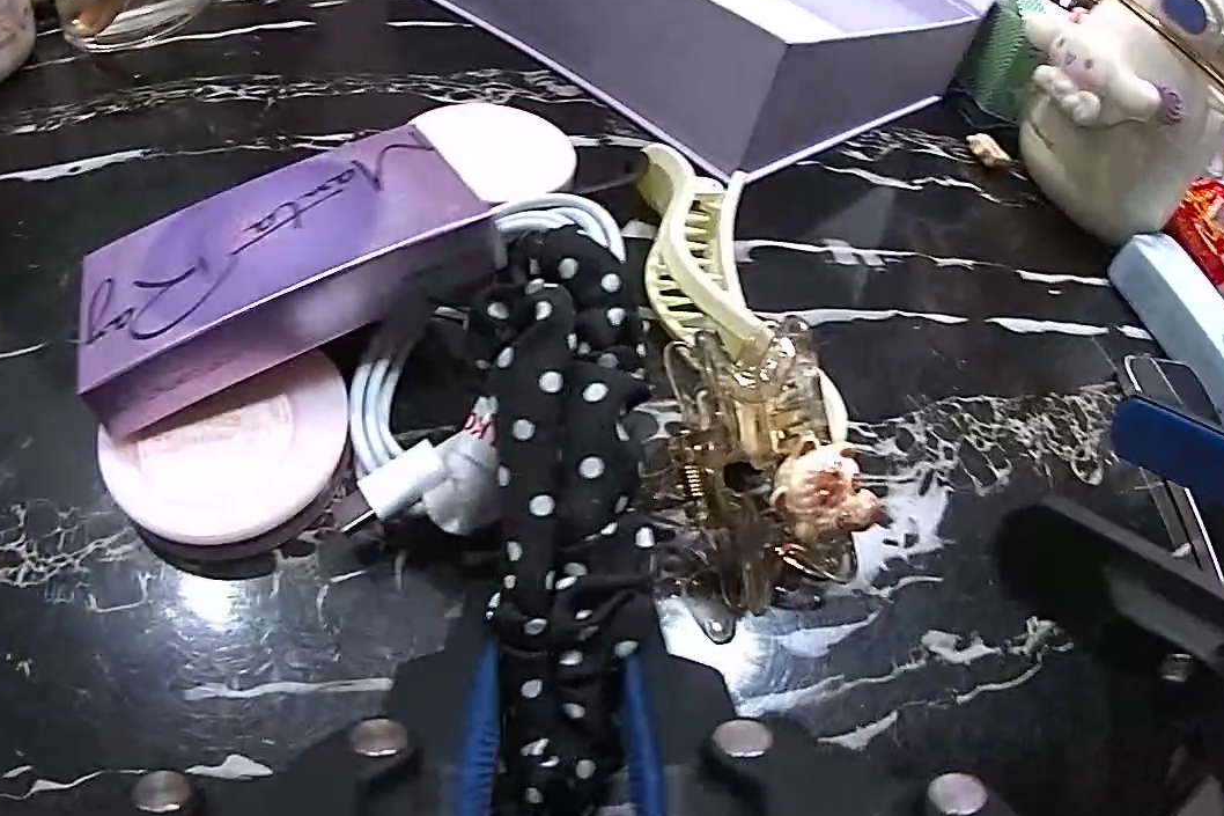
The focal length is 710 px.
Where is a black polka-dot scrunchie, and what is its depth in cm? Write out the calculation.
Location: (558, 328)
Endpoints: (502, 534), (649, 528)
Apparent span = √((649 − 502)² + (534 − 528)²) = 147 px
Real span ≈ 2.2 cm
Distance = focal length × real span ÷ apparent span = 710 × 2.2 ÷ 147 = 10.6 cm
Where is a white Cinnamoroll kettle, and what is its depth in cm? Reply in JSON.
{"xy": [1123, 118], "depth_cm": 22.2}
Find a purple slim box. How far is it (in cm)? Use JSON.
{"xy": [288, 259], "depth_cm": 12.9}
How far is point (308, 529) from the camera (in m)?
0.14
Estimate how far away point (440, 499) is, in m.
0.12
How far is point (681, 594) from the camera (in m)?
0.14
